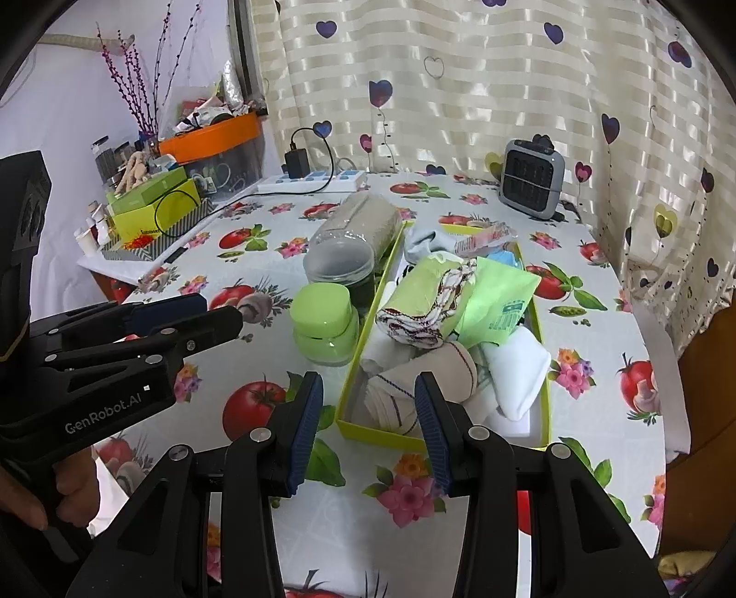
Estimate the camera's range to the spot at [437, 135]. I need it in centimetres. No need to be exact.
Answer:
About 52 cm from the camera.
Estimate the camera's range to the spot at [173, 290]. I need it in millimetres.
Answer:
The spot at [173, 290] sits about 371 mm away.
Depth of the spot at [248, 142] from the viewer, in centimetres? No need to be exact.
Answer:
That's 66 cm.
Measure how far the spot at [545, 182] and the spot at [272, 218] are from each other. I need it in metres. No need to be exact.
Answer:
approx 0.50 m
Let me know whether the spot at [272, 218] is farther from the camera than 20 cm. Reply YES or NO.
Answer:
YES
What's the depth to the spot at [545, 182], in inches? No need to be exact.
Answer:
Roughly 15 in from the viewpoint.
